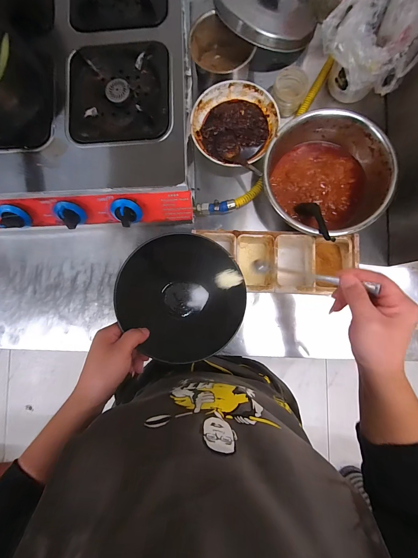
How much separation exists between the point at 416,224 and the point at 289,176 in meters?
0.241

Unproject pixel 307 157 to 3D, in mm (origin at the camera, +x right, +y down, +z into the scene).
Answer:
(202, -248, 540)

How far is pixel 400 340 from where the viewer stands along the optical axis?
0.285 meters

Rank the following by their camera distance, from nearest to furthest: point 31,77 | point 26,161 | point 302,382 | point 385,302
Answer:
point 385,302 → point 31,77 → point 26,161 → point 302,382

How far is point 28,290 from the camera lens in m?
0.574

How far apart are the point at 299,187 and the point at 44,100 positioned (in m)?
0.487

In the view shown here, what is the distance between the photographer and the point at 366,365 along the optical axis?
1.008 ft

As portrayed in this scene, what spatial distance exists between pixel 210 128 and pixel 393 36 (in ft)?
1.103

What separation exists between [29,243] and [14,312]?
0.514ft

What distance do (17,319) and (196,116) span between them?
0.565 m

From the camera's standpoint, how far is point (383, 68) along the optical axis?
17.34 inches

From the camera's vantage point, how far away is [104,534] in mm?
172

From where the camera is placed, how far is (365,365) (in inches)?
12.12

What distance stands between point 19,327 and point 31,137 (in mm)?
381

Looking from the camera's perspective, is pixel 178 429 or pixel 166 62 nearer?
pixel 178 429

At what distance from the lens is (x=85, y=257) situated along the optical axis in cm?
57.3

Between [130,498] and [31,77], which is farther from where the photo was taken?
[31,77]

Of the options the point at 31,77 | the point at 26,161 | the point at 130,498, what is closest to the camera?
the point at 130,498

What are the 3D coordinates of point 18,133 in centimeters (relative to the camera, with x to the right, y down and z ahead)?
(-32.9, -25.2, 45.6)

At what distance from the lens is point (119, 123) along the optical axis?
1.587ft

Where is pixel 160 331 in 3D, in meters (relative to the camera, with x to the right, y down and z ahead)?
(-0.086, 0.093, 0.467)

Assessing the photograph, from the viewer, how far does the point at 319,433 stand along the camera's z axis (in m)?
1.116

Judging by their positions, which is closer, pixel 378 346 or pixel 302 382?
pixel 378 346
